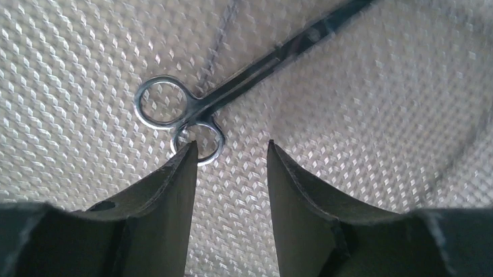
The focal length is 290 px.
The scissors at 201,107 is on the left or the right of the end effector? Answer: left
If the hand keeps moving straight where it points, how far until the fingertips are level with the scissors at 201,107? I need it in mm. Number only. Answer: 16
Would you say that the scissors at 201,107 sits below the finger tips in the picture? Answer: no
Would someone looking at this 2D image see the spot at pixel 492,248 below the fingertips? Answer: yes
